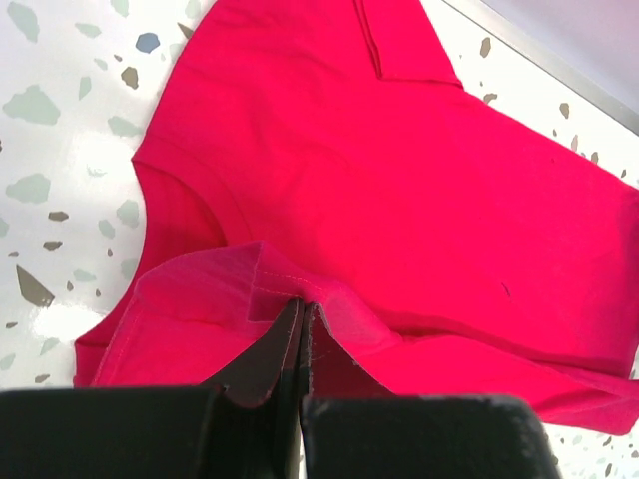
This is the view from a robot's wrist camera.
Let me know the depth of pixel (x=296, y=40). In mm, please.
About 295 millimeters.
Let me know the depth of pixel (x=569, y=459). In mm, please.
About 513 millimeters.
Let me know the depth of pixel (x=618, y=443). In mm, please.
About 555 millimeters.
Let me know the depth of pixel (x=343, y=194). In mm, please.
About 331 millimeters.
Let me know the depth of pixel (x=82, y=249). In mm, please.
About 262 millimeters.
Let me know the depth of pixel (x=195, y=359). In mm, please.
About 292 millimeters.
